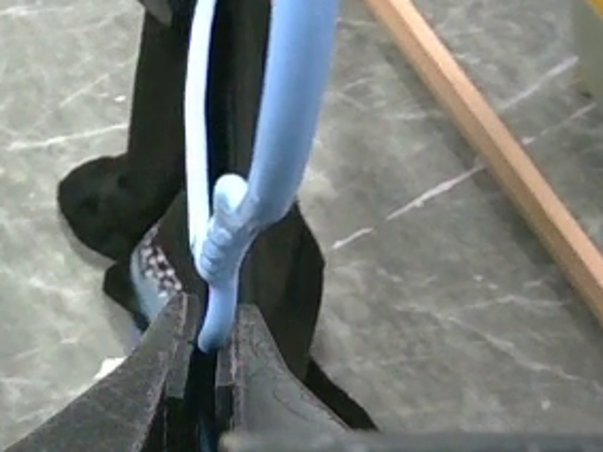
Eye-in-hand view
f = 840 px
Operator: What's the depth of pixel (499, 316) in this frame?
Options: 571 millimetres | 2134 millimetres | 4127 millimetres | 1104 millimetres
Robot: 571 millimetres
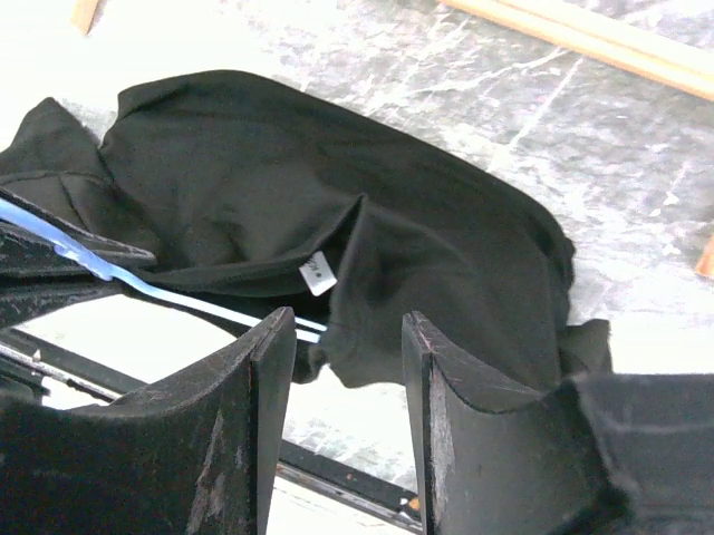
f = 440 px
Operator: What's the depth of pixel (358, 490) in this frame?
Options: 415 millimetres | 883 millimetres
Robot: 415 millimetres
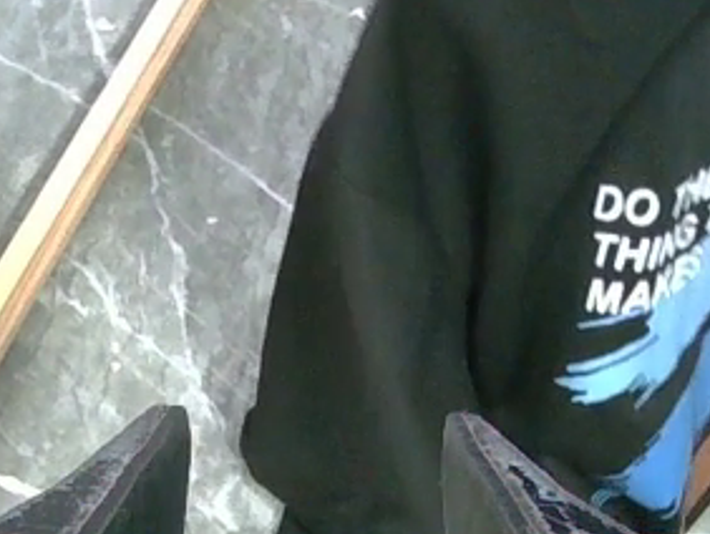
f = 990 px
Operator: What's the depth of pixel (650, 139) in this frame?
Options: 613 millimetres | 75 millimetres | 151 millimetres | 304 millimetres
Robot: 304 millimetres
